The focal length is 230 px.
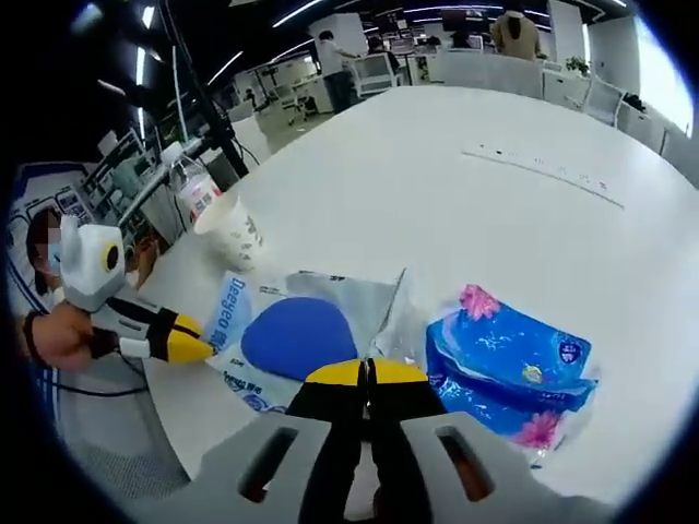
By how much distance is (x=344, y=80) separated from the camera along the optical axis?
107.95 inches

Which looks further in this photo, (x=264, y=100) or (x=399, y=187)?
(x=264, y=100)

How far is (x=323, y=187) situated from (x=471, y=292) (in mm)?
266

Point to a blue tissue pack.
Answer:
[507,371]

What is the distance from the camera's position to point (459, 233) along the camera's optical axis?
0.721ft

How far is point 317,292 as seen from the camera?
0.687ft

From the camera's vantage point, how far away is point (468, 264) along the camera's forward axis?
193 mm

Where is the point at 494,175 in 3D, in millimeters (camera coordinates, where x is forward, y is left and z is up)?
(267, -183, 111)

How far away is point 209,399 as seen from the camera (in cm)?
16.1

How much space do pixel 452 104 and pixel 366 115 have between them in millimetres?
250

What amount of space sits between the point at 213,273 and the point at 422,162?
350 millimetres

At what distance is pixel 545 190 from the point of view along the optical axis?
0.225 metres

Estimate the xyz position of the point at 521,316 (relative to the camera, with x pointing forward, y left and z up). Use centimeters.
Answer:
(14.5, -12.6, -4.8)

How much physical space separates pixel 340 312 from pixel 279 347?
6.1 centimetres

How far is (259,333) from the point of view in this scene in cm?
18.7

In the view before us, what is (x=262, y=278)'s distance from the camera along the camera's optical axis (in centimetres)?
24.8

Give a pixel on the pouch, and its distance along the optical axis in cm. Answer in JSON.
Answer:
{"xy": [297, 336], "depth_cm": 17.2}

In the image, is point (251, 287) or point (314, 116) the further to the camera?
point (314, 116)

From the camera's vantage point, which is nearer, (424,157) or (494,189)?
(494,189)
